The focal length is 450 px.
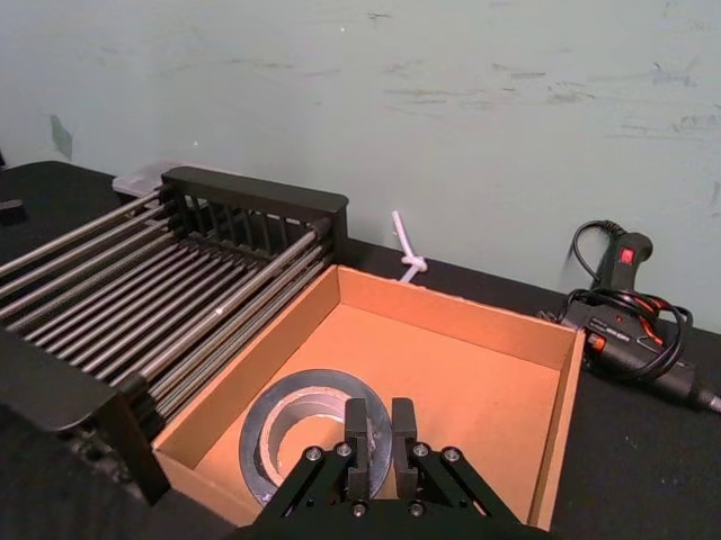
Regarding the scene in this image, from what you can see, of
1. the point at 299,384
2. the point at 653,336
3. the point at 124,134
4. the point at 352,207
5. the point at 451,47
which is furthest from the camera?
the point at 124,134

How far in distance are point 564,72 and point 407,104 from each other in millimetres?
130

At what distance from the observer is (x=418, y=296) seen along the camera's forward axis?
35.4 cm

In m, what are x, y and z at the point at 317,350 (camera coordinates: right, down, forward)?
(-0.036, 0.059, 0.351)

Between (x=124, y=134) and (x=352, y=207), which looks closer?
(x=352, y=207)

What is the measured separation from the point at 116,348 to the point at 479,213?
12.94 inches

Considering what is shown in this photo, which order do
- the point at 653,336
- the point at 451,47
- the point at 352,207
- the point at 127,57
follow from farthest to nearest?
the point at 127,57 → the point at 352,207 → the point at 451,47 → the point at 653,336

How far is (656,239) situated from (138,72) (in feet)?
1.953

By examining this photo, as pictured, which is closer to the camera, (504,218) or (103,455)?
(103,455)

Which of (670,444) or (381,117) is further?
(381,117)

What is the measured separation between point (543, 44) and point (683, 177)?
0.139 meters

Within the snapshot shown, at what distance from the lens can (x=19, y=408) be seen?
0.210 m

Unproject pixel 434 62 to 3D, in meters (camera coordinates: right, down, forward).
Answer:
(0.058, -0.175, 0.361)

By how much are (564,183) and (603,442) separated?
19.9 cm

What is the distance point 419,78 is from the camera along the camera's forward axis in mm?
373

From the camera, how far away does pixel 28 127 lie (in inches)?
30.25

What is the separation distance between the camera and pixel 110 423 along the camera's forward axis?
21.4 cm

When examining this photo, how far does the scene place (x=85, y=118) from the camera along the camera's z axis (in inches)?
26.06

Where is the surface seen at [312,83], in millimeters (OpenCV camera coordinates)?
(-49, -187, 429)

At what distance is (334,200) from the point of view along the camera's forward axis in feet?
1.233

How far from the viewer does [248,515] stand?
22.1 cm

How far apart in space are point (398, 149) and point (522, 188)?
0.119 metres

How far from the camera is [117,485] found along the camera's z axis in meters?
0.266
